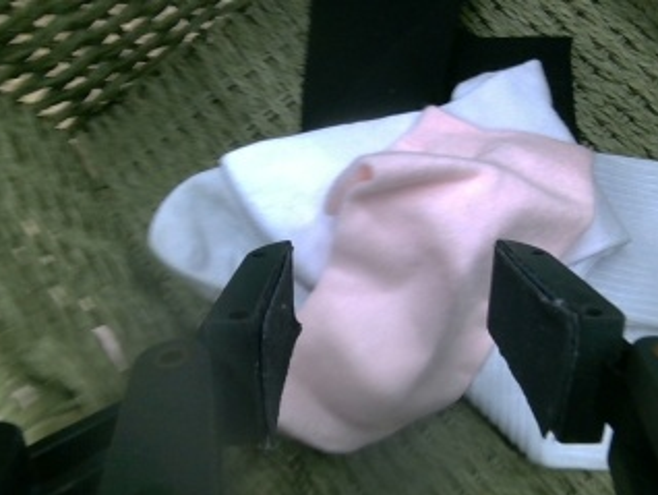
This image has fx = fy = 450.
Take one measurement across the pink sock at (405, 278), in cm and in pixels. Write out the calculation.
Physical size ≈ 12.9 cm
Edges: (290, 433), (515, 133)
Apparent size = √((515 - 290)² + (433 - 133)²) = 375 px
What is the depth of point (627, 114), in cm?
19.5
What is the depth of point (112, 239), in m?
0.184
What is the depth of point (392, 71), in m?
0.182
